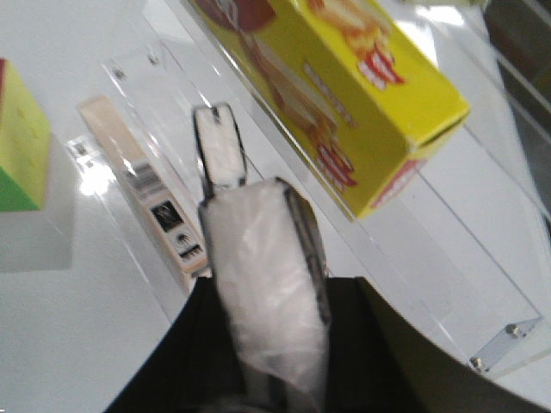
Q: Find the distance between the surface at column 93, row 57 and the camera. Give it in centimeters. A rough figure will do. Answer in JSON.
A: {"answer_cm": 45}
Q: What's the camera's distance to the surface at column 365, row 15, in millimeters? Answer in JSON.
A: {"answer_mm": 201}
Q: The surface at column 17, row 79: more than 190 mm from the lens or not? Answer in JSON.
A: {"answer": true}
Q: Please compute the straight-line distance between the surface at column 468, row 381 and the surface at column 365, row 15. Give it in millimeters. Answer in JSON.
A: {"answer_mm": 174}
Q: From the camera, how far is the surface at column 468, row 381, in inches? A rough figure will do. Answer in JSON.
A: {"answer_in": 3}
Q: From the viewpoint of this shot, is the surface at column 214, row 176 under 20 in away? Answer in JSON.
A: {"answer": true}
